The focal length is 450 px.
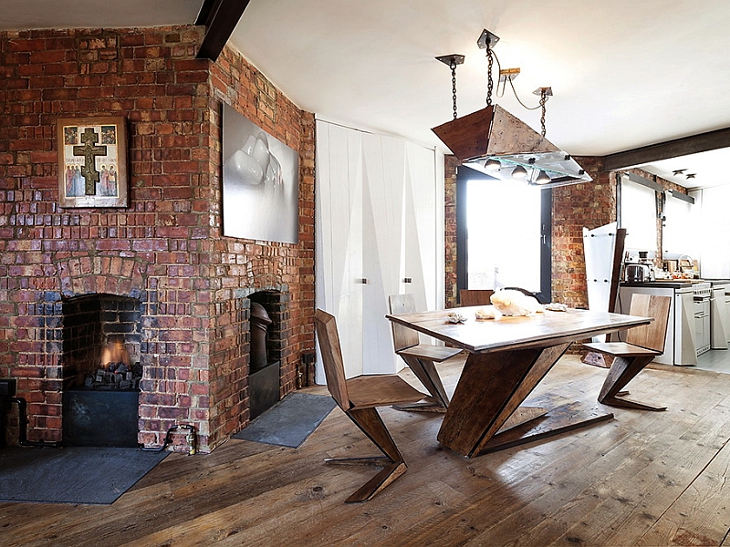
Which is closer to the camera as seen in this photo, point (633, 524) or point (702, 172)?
point (633, 524)

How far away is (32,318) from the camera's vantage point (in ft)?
8.66

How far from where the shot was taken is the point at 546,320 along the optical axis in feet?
9.93

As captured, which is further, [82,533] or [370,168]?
[370,168]

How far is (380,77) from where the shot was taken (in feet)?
10.8

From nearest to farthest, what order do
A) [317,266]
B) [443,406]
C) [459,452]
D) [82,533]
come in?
[82,533]
[459,452]
[443,406]
[317,266]

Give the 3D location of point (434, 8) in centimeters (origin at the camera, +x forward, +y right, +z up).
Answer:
(238, 37, 141)

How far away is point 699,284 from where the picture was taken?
5.34 m

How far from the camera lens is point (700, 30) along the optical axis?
2607mm

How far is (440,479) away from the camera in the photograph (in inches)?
90.2

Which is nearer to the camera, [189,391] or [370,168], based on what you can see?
[189,391]

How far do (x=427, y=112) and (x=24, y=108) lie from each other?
2962mm

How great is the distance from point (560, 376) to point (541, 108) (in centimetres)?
253

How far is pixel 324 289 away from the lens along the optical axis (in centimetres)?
416

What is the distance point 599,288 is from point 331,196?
324 cm

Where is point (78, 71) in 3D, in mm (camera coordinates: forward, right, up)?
(2621, -1680, 1187)

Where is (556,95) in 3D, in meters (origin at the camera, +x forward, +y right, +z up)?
(3.62, 1.55, 1.45)

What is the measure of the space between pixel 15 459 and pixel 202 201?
176cm

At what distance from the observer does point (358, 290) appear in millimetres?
4387

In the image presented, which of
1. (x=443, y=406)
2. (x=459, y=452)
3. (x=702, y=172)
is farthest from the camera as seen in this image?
(x=702, y=172)

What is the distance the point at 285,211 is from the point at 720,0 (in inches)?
117

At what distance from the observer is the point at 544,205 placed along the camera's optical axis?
5.56 meters

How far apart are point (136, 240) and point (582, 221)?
4.96m
